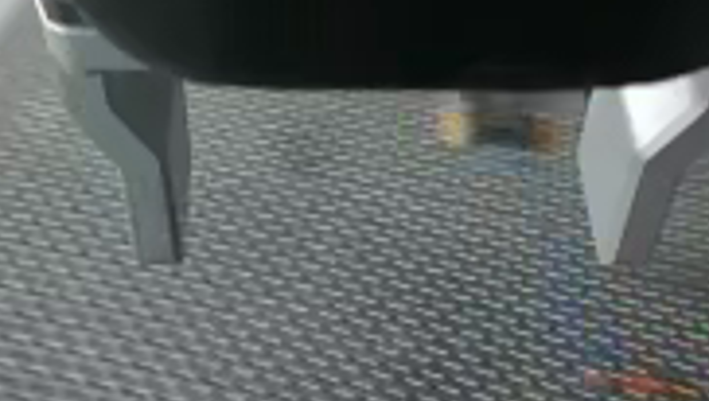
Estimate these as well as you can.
The actual distance between the spot at pixel 91,348 and the spot at pixel 508,293 is close to 268mm.
The 3D distance between the spot at pixel 111,208 and the spot at pixel 56,142 comes to 82mm.
The camera is separated from the spot at pixel 91,348 by 684mm.
Relative to the camera, the spot at pixel 56,142 sits at a depth of 827mm.
From the lens, the spot at pixel 79,356 is about 680mm away.
The spot at pixel 375,383 sits 696mm from the camera.
